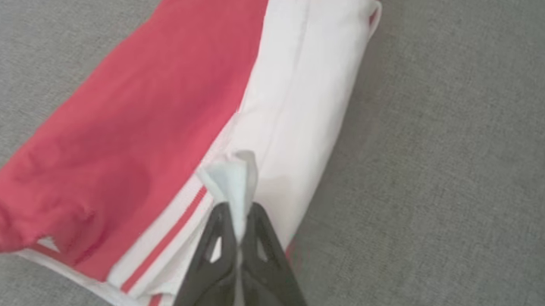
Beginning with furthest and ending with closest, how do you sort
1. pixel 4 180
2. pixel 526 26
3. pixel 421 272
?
pixel 526 26
pixel 421 272
pixel 4 180

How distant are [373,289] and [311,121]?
0.256 feet

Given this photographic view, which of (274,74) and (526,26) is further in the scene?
(526,26)

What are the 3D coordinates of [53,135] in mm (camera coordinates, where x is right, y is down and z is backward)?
(-94, -8, -152)

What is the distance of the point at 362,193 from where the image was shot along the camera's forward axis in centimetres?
18.2

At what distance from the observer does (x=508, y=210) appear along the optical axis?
18.4 cm

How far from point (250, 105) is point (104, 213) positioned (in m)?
0.08

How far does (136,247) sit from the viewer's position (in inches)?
5.72

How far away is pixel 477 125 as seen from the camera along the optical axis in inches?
8.05

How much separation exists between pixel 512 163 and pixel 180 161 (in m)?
0.17

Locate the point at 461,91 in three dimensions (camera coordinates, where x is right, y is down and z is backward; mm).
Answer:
(103, -33, -214)

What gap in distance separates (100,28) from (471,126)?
22.7 centimetres

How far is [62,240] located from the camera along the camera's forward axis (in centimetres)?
13.3

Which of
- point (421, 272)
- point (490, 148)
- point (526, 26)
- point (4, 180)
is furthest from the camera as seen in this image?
point (526, 26)

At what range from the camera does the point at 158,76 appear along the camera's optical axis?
0.18 m

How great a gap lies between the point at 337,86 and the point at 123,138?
0.10m

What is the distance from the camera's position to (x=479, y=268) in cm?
17.0

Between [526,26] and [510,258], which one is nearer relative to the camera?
[510,258]

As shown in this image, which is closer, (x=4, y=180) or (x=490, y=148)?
(x=4, y=180)

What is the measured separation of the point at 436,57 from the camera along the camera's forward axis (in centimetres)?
22.4

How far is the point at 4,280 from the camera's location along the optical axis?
157 millimetres

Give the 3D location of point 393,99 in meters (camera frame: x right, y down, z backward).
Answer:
(0.064, -0.028, -0.209)

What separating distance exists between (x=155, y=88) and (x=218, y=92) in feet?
0.10
